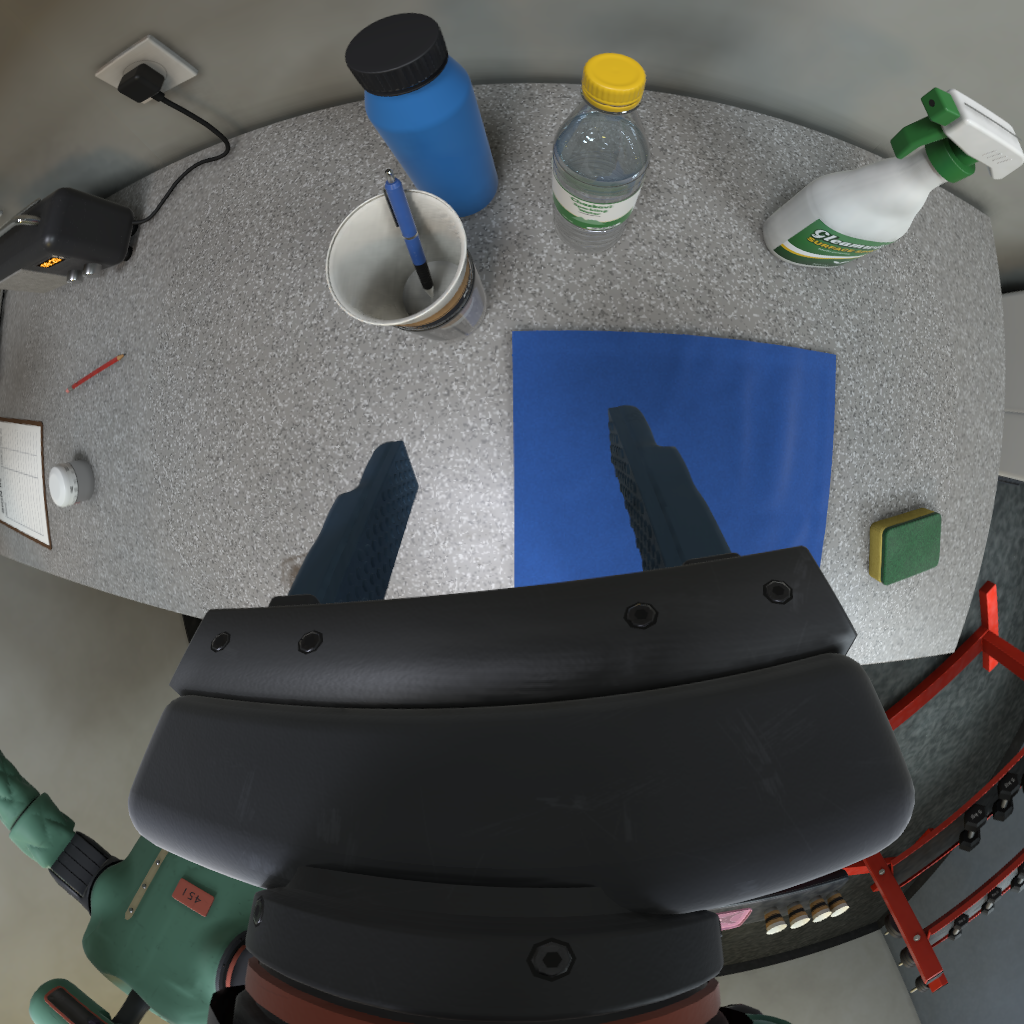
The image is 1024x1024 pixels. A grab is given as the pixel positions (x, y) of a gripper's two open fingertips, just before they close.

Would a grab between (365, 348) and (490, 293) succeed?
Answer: No

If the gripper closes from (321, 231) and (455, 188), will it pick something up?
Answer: Yes

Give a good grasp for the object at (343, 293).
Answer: [[318, 252], [447, 190]]

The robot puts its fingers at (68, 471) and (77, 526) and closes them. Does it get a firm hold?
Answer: No

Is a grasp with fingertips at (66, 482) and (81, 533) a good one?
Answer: No

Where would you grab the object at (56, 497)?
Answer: [[68, 454], [77, 510]]

